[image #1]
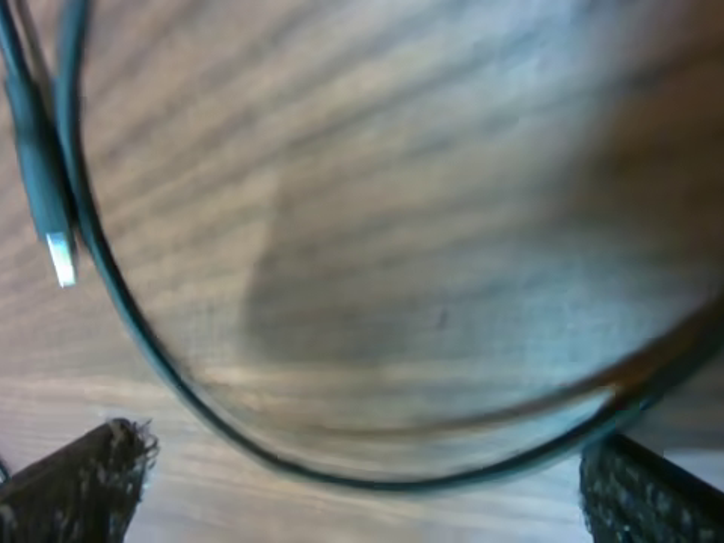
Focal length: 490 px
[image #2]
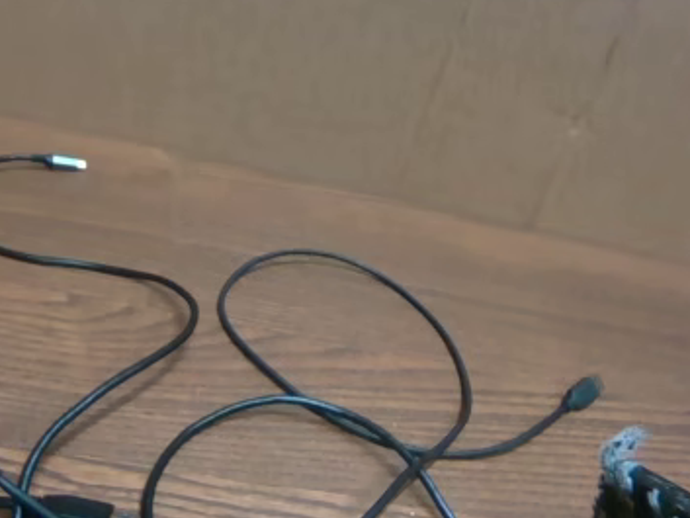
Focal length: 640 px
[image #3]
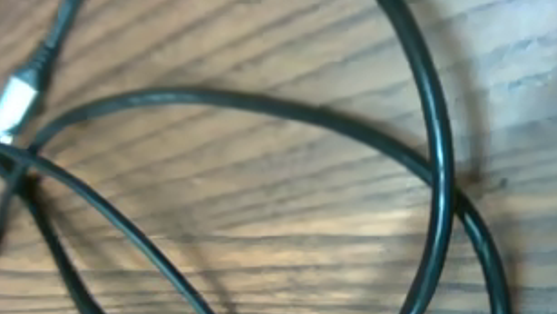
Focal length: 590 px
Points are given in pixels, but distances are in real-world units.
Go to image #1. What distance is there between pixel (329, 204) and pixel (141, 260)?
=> Close to 6.3 cm.
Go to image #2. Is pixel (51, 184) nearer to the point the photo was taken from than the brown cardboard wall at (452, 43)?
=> Yes
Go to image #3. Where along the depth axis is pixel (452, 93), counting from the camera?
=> Its depth is about 13.8 cm.
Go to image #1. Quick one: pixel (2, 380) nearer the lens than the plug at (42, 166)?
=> No
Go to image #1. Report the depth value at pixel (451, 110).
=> Maybe 7.7 cm.
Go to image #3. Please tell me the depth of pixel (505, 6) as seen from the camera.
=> Estimated at 12.9 cm.
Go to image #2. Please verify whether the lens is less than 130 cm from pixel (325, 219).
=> Yes
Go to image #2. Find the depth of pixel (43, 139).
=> Estimated at 54.2 cm.
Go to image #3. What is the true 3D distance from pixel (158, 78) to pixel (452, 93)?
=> Estimated: 9.1 cm.
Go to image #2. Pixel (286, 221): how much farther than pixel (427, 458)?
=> My estimate is 20.1 cm.
